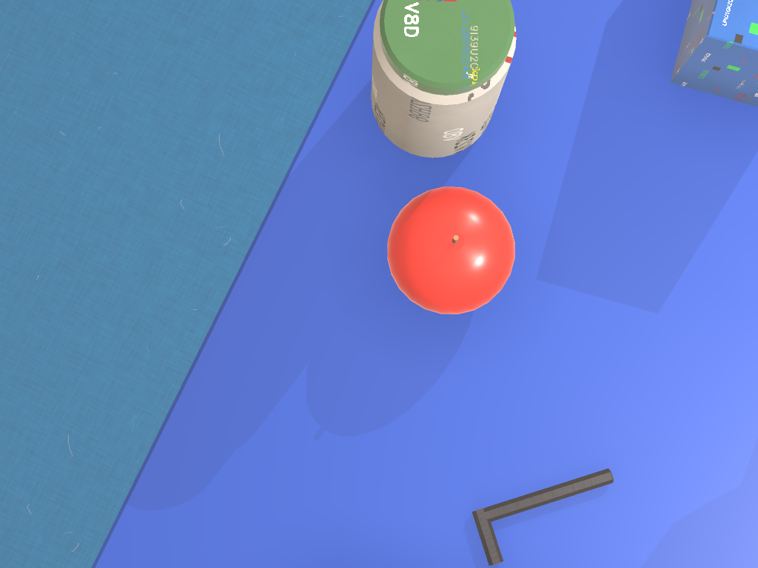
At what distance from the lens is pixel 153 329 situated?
1561mm

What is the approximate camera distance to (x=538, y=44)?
2.585 ft

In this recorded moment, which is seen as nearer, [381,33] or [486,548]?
[381,33]

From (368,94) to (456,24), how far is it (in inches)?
5.52

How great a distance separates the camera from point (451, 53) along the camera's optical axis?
0.647 meters

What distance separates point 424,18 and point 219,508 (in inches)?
10.68

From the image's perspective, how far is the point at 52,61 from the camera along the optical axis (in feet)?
5.241

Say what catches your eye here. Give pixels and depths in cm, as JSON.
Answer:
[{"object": "jar", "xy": [439, 71], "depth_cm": 64.6}]

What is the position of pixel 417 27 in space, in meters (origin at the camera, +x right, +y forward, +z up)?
(0.017, 0.649, 0.112)

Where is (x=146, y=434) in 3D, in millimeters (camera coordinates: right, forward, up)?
(-242, 1546, -156)

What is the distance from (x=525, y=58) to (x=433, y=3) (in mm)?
147

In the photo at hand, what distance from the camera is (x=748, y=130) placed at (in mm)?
783

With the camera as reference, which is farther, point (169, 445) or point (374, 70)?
point (169, 445)

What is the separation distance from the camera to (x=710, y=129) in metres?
0.783

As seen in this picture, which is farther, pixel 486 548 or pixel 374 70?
pixel 486 548

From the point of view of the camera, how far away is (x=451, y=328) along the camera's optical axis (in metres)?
0.767

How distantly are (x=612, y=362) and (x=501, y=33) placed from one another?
20.1cm

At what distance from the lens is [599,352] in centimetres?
76.7
